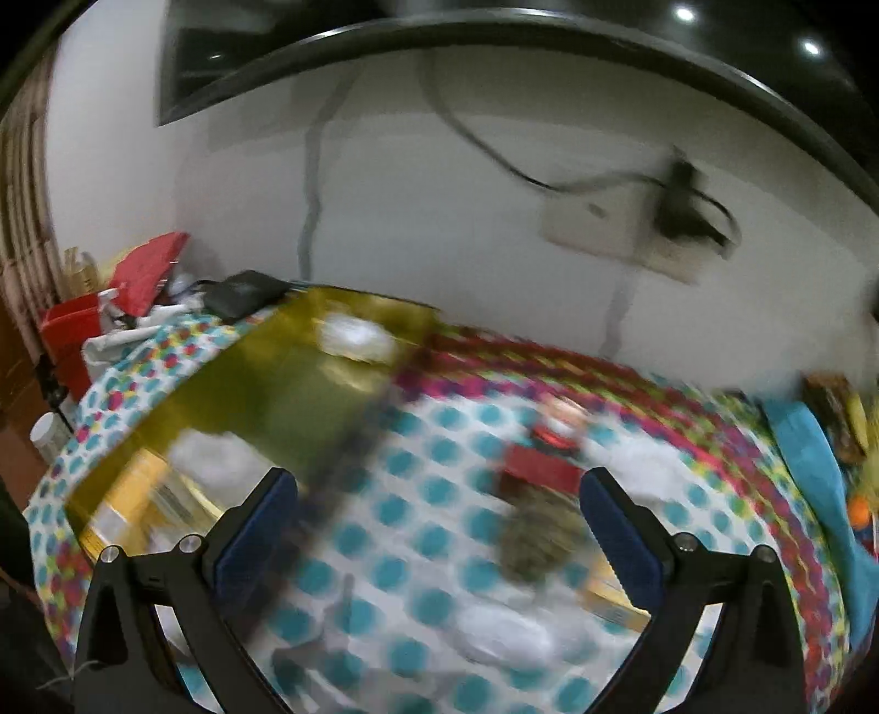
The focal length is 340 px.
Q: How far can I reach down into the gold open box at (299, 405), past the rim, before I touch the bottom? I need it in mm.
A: 50
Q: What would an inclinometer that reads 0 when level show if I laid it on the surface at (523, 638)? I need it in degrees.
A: 5
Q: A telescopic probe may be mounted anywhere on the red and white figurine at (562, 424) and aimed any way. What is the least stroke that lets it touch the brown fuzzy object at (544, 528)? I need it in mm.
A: 54
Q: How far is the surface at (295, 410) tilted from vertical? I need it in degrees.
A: 88
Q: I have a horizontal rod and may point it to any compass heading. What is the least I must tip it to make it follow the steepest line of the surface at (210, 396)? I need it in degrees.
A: 90
